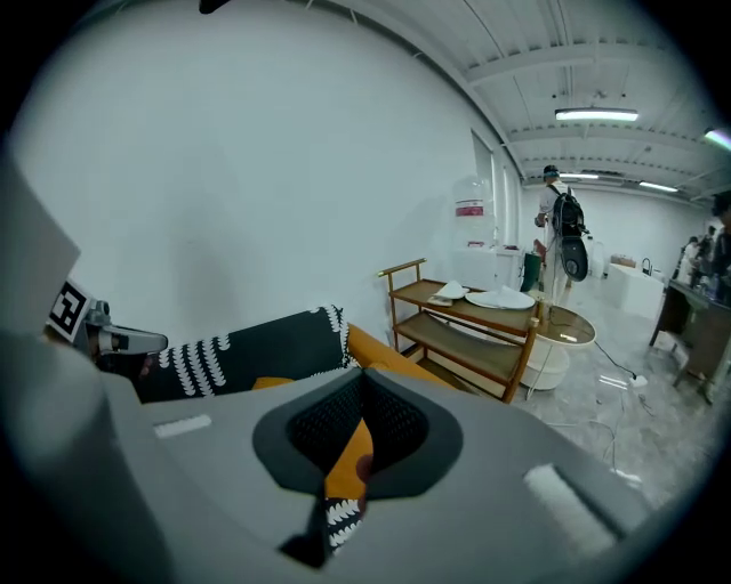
The spot at column 380, row 324 — depth?
1.047 m.
The spot at column 337, row 139 — depth?
0.670 m.
The spot at column 321, row 244 — depth?
0.742 m.
The spot at column 412, row 350 — depth?
1.186 m.
The spot at column 243, row 254 — depth?
0.565 m.
The spot at column 232, row 228 — depth?
0.522 m.
From where this photo was taken, how far away is the spot at column 425, row 132?
0.987 m.
